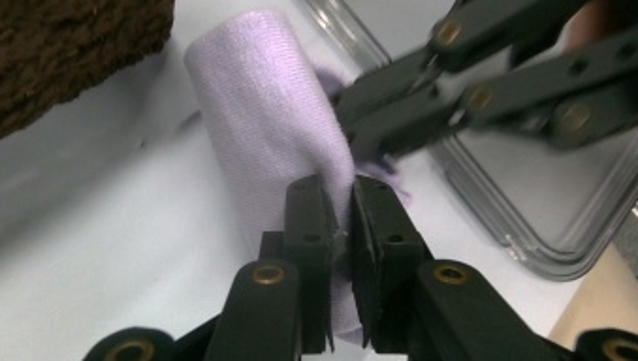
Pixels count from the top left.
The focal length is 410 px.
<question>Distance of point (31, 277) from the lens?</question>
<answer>~11.5 centimeters</answer>
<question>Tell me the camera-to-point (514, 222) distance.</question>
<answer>~17.5 centimeters</answer>
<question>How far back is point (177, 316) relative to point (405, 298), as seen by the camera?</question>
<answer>~5.4 centimeters</answer>
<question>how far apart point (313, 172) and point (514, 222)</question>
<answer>~11.9 centimeters</answer>
